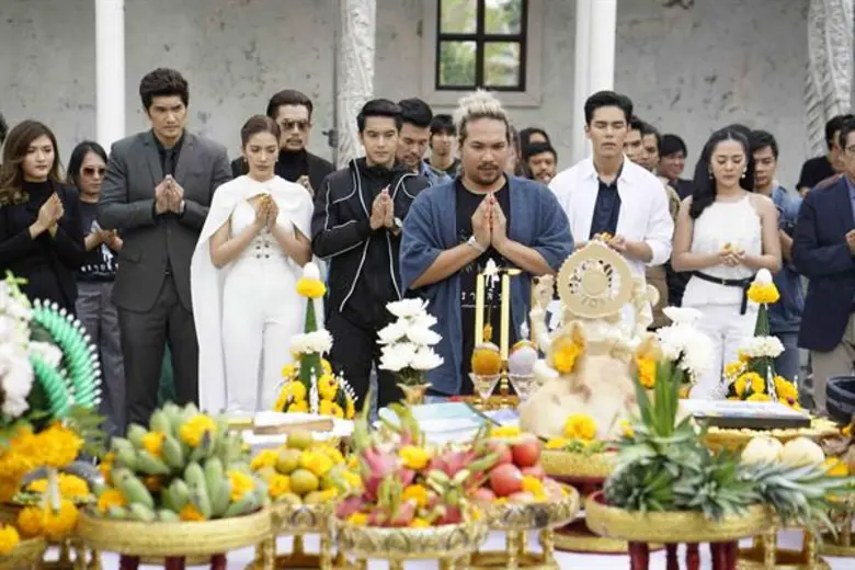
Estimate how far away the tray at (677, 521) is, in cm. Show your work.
Edge pixels: (585, 513), (772, 526)
Physical size ≈ 38.3 cm
Apparent size = √((772 - 585)² + (526 - 513)²) = 187 px
Focal length ≈ 2010 px
Depth = focal length × physical size / apparent size = 2010 × 38.3 / 187 = 411.7 cm
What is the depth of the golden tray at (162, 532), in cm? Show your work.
Edge pixels: (79, 537), (271, 531)
Physical size ≈ 38.1 cm
Apparent size = √((271 - 79)² + (537 - 531)²) = 192 px
Depth = focal length × physical size / apparent size = 2010 × 38.1 / 192 = 398.9 cm
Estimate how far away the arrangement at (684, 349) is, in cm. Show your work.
Edge pixels: (669, 306), (696, 382)
Physical size ≈ 20.5 cm
Apparent size = √((696 - 669)² + (382 - 306)²) = 81 px
Depth = focal length × physical size / apparent size = 2010 × 20.5 / 81 = 508.7 cm
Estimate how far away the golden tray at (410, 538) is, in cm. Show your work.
Edge pixels: (335, 539), (485, 538)
Physical size ≈ 29.9 cm
Apparent size = √((485 - 335)² + (539 - 538)²) = 150 px
Depth = focal length × physical size / apparent size = 2010 × 29.9 / 150 = 400.7 cm
